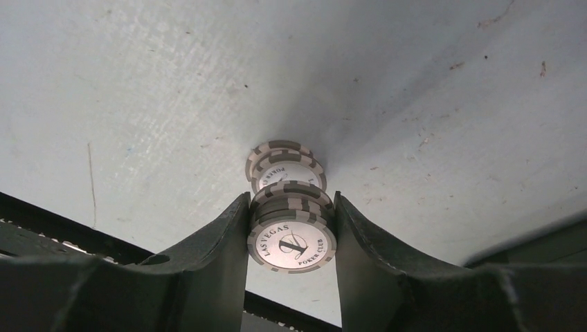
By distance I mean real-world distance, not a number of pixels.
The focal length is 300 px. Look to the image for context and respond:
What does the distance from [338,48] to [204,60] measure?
0.056 metres

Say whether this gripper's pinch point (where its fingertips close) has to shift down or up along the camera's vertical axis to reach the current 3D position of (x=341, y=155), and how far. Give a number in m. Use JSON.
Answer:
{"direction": "up", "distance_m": 0.023}

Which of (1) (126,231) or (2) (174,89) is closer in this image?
(2) (174,89)

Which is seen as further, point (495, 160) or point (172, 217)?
point (172, 217)

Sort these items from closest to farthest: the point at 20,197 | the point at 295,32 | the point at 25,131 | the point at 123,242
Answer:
the point at 295,32, the point at 25,131, the point at 20,197, the point at 123,242

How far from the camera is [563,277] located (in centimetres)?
3.4

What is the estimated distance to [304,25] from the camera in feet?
0.382

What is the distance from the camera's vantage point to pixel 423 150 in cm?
15.5

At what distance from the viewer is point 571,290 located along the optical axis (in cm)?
3.4

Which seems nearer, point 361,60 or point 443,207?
point 361,60

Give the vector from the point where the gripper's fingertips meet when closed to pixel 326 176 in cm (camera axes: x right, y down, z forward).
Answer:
(1.9, -1.1, 1.8)

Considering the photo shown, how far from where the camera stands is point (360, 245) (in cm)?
8.2

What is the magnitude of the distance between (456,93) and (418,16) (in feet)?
0.134

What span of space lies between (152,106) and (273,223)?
0.280 ft

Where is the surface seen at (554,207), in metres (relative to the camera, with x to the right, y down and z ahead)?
(0.159, 0.026, 0.181)

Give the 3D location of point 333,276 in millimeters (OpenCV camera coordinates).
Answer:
(4, 12, 33)

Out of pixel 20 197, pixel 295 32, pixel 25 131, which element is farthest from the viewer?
pixel 20 197

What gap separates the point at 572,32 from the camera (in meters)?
0.117

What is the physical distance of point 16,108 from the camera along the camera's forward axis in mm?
142

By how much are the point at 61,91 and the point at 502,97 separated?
202mm

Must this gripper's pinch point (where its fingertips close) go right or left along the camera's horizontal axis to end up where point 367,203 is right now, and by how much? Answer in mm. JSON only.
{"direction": "right", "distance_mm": 45}

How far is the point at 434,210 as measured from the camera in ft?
0.604

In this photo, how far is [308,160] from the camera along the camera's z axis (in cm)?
15.0

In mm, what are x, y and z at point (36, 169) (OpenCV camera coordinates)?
(-147, 2, 167)

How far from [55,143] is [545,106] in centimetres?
24.4

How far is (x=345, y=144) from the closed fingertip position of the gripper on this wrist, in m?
0.039

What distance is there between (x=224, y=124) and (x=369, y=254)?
3.98 inches
